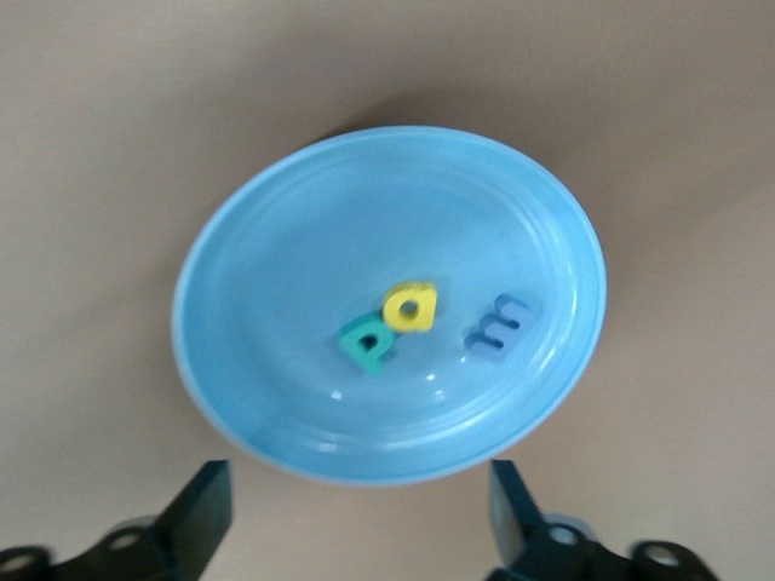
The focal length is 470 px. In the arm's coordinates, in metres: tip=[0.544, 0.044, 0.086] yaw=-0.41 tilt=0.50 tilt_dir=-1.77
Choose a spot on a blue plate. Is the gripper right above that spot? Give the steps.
Blue plate: at (365, 212)
Going straight down, the gripper lands at: (350, 338)
Offset right in the image ≈ 0.011 m
Offset up in the image ≈ 0.062 m
Image right, in the arm's axes = (cos(yaw), sin(yaw)) = (cos(-0.41), sin(-0.41)) = (0.917, -0.399)
Image up, in the arm's axes = (-sin(yaw), cos(yaw)) = (0.399, 0.917)
Move = offset right × image right + offset up × image up = 0.011 × (0.917, -0.399) + 0.062 × (0.399, 0.917) = (0.035, 0.052) m
Target = tip + move = (0.544, 0.044) + (0.035, 0.052) = (0.579, 0.096) m
Length of the move = √(0.035² + 0.052²) = 0.063 m
Lined up (within 0.02 m)? 0.063 ≥ 0.02, so no
